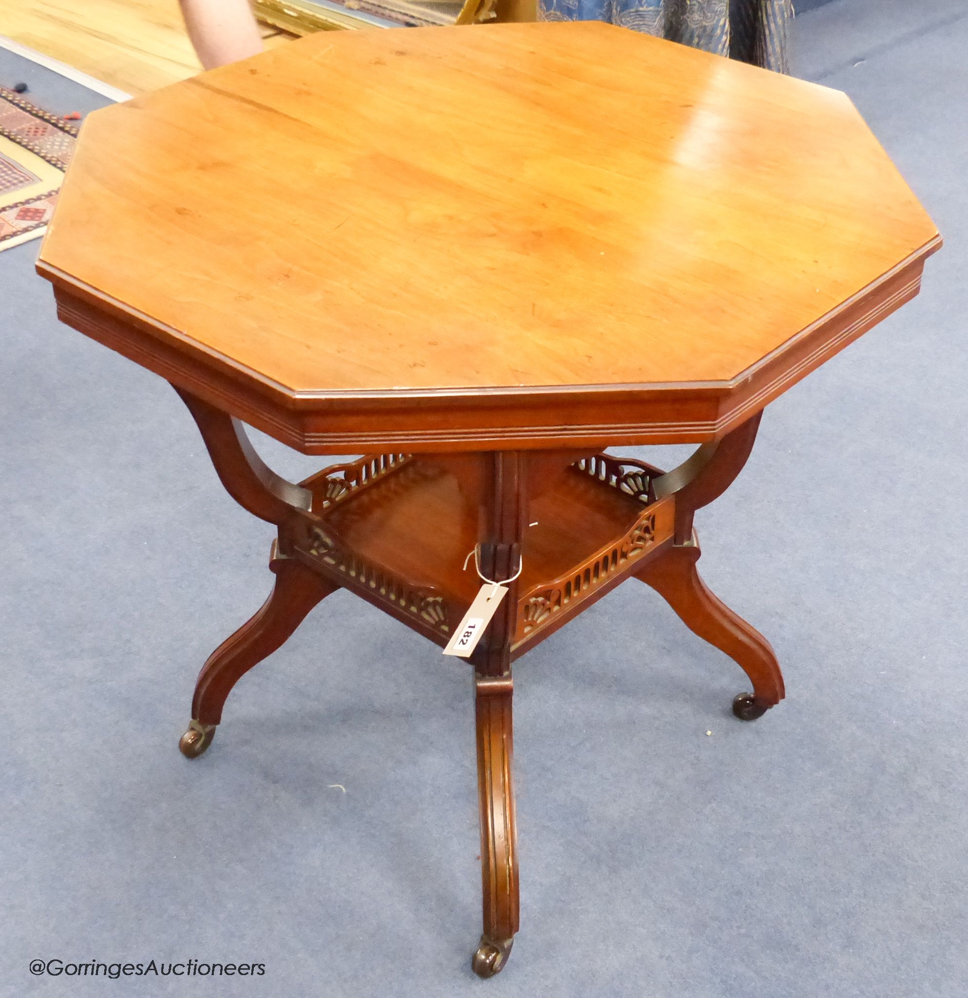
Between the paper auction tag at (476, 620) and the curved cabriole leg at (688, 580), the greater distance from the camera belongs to the curved cabriole leg.
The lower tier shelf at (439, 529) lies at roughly 68 in from the camera.
